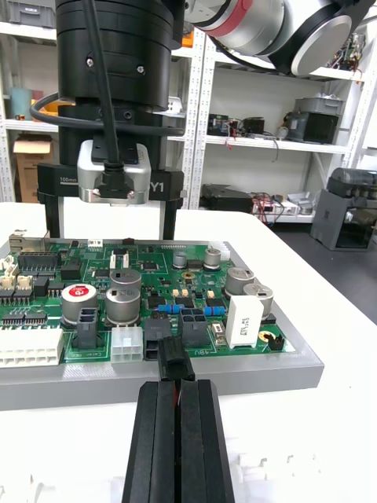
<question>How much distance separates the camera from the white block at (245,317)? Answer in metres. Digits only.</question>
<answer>0.149</answer>
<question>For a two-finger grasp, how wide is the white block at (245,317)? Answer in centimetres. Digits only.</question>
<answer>1.6</answer>
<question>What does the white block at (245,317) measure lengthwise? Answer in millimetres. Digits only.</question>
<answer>25</answer>
